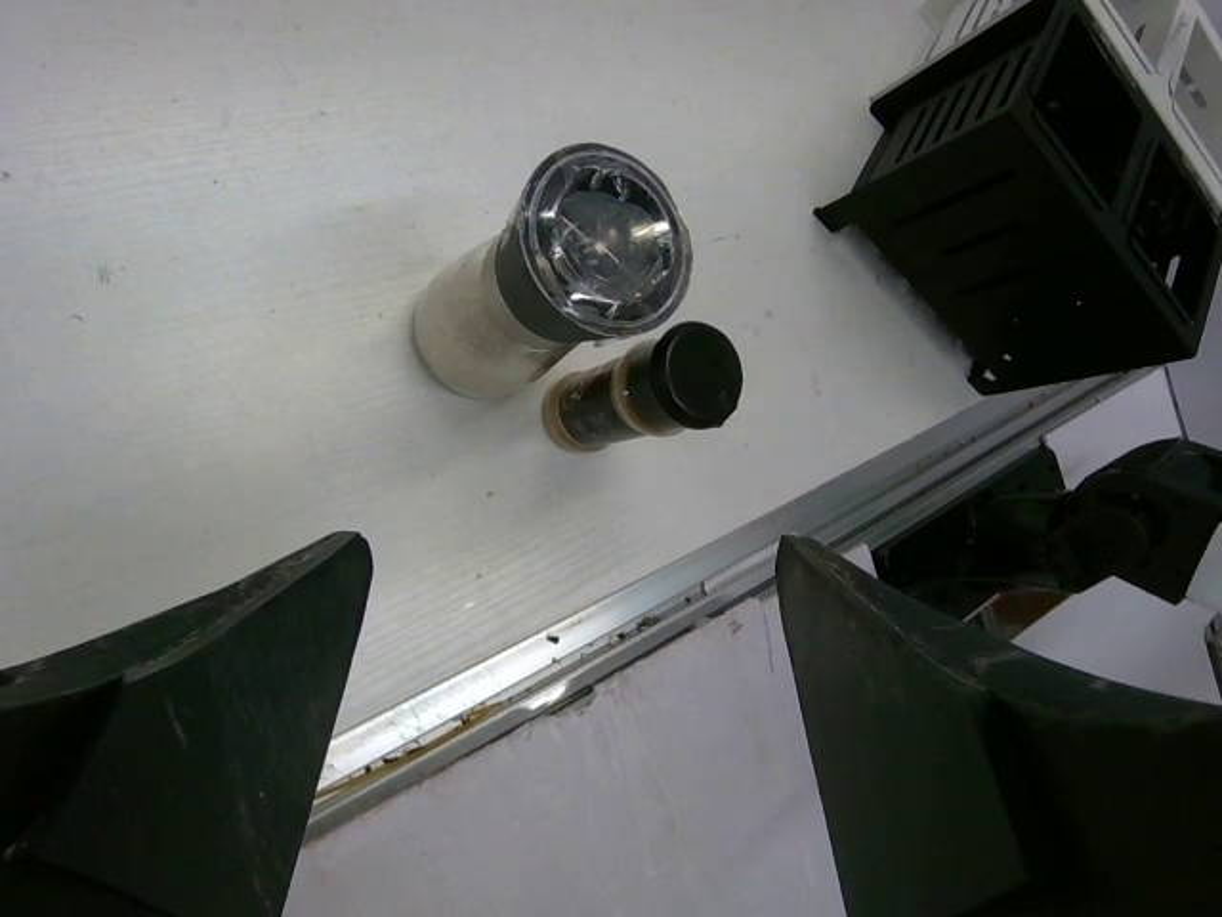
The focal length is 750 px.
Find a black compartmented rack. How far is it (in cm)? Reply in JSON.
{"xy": [1028, 191], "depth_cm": 38.1}
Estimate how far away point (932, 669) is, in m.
0.08
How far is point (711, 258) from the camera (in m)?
0.42
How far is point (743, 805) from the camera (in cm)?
39.9
